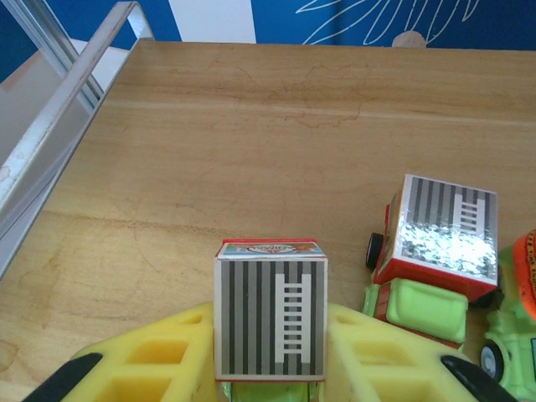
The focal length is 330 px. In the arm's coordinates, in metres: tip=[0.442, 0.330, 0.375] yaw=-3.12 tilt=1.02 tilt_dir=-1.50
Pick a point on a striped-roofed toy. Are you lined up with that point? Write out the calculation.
Striped-roofed toy: at (270, 314)
Going straight down, the gripper lands at: (271, 318)
Error right in the image ≈ 0.001 m
Error up in the image ≈ -0.003 m
Image right, in the arm's axes = (cos(yaw), sin(yaw)) = (cos(-3.12), sin(-3.12)) = (-1.000, -0.022)
Image up, in the arm's axes = (-sin(yaw), cos(yaw)) = (0.022, -1.000)
Move = error right * image right + error up * image up = 0.001 * (-1.000, -0.022) + (-0.003) * (0.022, -1.000) = (-0.001, 0.003) m
Goal = tip + move = (0.442, 0.330) + (-0.001, 0.003) = (0.441, 0.333) m
Length of the move = sqrt((-0.001)^2 + 0.003^2) = 0.003 m
Lined up (within 0.02 m)? 0.003 < 0.02, so yes
